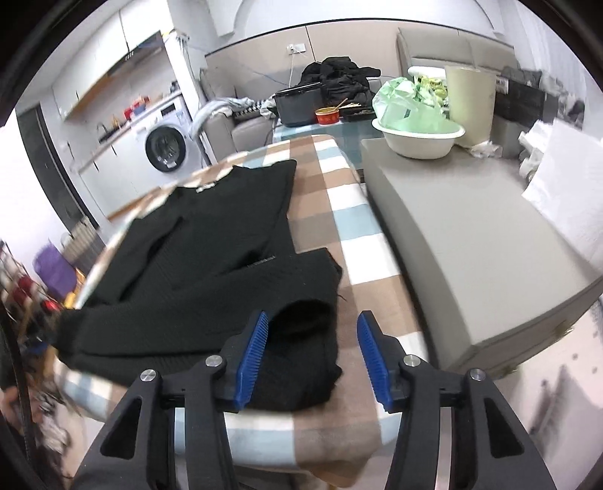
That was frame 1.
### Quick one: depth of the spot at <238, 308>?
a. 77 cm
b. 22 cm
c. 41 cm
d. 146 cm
b. 22 cm

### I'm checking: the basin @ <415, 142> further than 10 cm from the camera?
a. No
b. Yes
b. Yes

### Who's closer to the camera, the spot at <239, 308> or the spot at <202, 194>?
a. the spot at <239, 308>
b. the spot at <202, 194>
a. the spot at <239, 308>

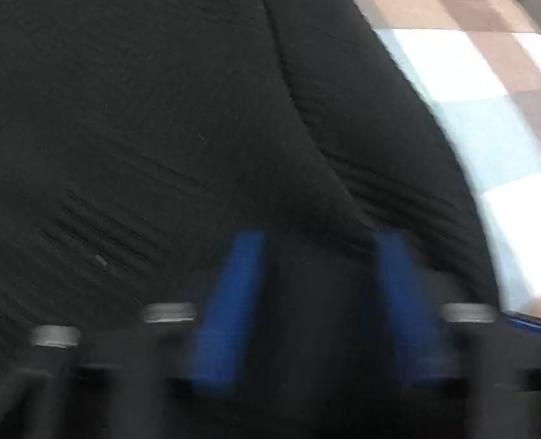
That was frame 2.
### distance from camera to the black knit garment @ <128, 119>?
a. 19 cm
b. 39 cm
a. 19 cm

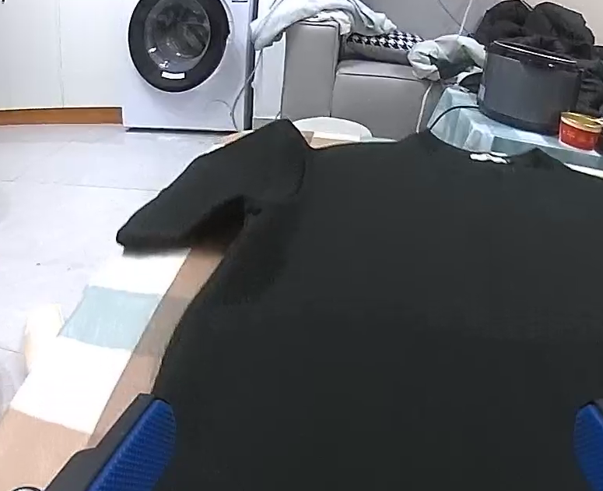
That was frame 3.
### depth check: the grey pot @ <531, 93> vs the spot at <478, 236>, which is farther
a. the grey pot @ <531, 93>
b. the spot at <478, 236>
a. the grey pot @ <531, 93>

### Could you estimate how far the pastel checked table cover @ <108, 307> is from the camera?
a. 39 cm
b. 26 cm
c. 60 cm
a. 39 cm

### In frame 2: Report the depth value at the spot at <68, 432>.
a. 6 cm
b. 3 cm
a. 6 cm

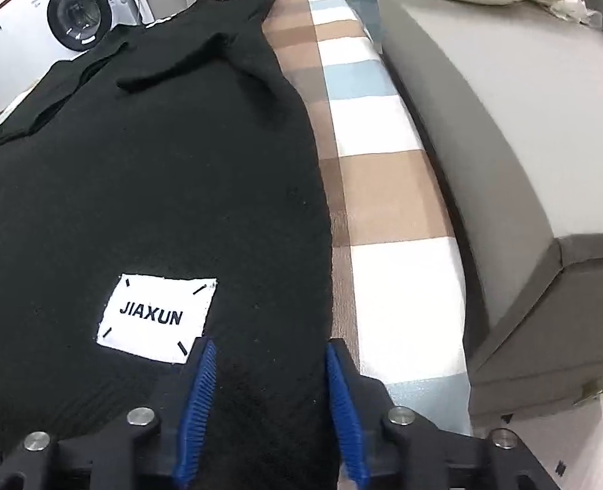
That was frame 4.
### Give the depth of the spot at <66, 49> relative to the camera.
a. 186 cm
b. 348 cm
a. 186 cm

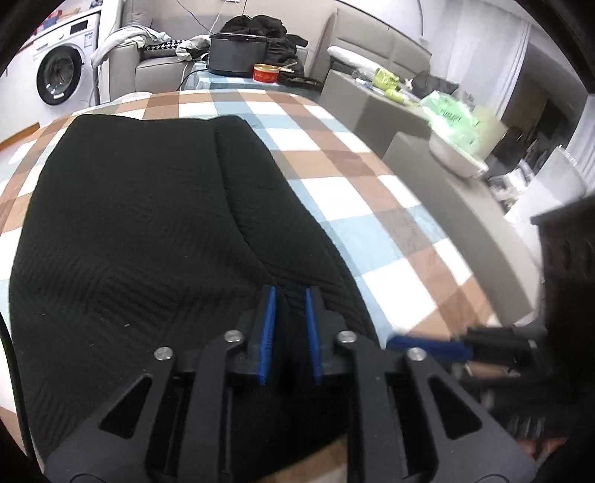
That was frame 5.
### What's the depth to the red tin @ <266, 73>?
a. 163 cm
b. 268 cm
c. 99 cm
c. 99 cm

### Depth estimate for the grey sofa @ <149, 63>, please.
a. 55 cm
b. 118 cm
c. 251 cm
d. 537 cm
b. 118 cm

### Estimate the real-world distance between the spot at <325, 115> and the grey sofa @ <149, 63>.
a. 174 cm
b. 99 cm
a. 174 cm

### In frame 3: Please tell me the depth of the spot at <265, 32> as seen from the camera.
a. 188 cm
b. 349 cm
a. 188 cm

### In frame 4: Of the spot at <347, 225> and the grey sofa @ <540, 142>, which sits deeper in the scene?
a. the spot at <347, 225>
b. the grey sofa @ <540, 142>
a. the spot at <347, 225>

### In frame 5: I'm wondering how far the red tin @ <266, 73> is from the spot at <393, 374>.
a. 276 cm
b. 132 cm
b. 132 cm

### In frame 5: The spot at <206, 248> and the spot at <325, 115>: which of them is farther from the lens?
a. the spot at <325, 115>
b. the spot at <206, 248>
a. the spot at <325, 115>

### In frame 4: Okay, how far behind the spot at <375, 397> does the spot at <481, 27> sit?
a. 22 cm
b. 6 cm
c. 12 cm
c. 12 cm

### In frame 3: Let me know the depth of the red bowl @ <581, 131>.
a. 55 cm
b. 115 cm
b. 115 cm

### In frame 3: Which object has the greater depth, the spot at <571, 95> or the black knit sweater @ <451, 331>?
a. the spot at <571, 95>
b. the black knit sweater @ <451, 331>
a. the spot at <571, 95>

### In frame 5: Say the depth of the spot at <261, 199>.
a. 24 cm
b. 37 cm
a. 24 cm

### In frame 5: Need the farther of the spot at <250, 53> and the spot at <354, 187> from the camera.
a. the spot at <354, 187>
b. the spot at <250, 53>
b. the spot at <250, 53>

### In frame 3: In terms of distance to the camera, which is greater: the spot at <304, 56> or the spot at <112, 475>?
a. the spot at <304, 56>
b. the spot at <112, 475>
a. the spot at <304, 56>

